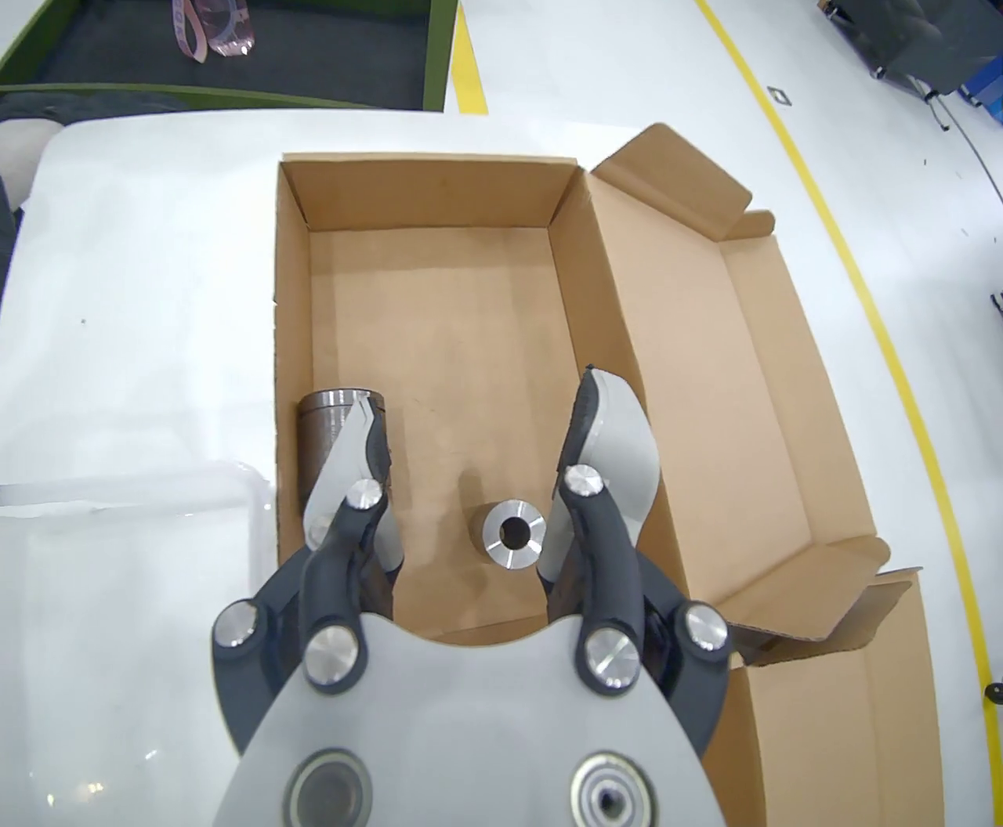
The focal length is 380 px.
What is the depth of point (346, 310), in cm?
28.1
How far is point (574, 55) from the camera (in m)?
1.398
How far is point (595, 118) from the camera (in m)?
1.315
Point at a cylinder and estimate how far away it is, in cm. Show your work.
Pixel: (510, 529)
Endpoints: (499, 564), (515, 499)
Size in pixels = sqrt((515 - 499)^2 + (564 - 499)^2) = 67 px
Actual size ≈ 3.6 cm
Distance from the camera = focal length * actual size / size in pixels = 380 * 3.6 / 67 = 20.4 cm
